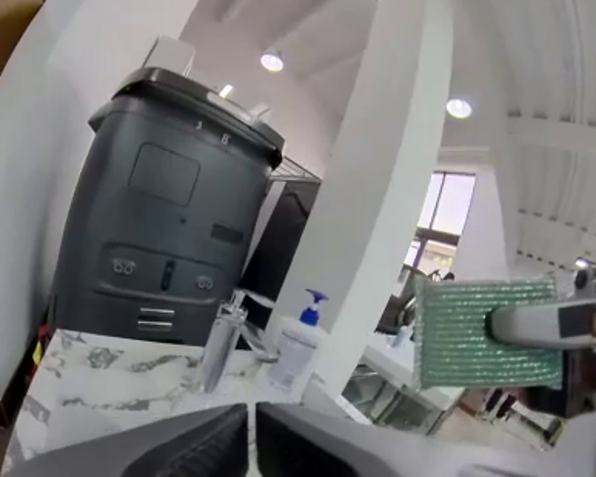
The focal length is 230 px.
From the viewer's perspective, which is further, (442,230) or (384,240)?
(442,230)

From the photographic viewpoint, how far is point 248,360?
0.363 m

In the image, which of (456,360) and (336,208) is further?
(336,208)

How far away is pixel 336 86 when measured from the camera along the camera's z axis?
5.518 metres

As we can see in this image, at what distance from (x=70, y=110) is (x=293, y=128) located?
18.679 feet

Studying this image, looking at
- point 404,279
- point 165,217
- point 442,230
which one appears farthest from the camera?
point 442,230

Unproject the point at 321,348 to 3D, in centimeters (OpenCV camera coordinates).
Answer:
(4.2, 17.3, 34.5)

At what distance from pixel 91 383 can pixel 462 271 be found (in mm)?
5447

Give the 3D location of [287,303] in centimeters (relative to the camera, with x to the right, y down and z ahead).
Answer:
(-2.8, 18.8, 65.4)

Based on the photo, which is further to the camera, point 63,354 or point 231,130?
point 231,130

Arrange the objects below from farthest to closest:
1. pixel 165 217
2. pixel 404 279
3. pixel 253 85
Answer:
pixel 253 85
pixel 404 279
pixel 165 217

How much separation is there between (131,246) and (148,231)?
0.056 meters

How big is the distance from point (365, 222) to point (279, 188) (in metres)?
0.567

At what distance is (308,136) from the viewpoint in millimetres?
5924

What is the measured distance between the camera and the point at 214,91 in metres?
0.501

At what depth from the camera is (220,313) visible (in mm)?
281

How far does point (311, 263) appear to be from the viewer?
0.640m

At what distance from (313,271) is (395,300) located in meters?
1.187

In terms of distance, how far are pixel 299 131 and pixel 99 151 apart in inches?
231.41

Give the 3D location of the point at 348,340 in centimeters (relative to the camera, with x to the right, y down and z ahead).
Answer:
(14.2, 26.2, 57.5)

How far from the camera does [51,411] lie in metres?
0.089

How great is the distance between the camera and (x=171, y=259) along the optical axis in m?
0.537

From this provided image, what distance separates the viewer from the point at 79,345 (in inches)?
7.41
